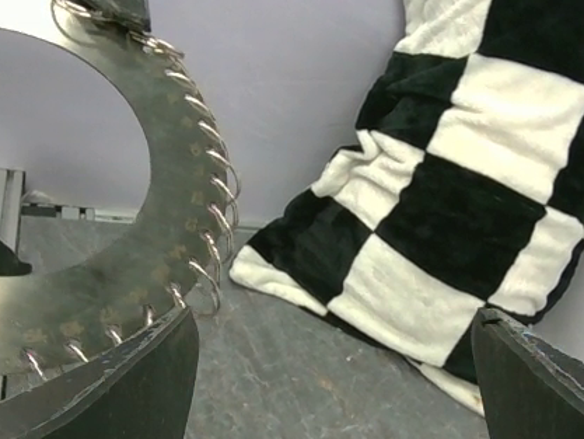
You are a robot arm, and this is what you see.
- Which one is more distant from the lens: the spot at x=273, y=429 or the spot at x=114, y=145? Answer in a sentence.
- As for the spot at x=273, y=429 and the spot at x=114, y=145, the farther away is the spot at x=114, y=145.
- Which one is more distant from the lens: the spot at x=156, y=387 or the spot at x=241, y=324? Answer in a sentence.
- As for the spot at x=156, y=387 and the spot at x=241, y=324, the farther away is the spot at x=241, y=324.
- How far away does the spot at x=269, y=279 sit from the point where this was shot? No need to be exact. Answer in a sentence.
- The distance between the camera and the spot at x=269, y=279 comes out to 79 cm.
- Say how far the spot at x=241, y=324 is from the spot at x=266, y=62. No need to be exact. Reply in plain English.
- Straight-line distance, the spot at x=241, y=324 to the spot at x=266, y=62: 34 cm.
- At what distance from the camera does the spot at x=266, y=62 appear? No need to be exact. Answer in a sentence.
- Measured from the camera, the spot at x=266, y=62 is 81 cm away.
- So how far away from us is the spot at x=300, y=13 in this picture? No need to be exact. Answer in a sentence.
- The estimated depth of the spot at x=300, y=13 from the camera is 78 cm.
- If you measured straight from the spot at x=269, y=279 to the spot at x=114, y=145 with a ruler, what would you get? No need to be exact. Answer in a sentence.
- The real-world distance between the spot at x=269, y=279 and the spot at x=114, y=145 is approximately 28 cm.
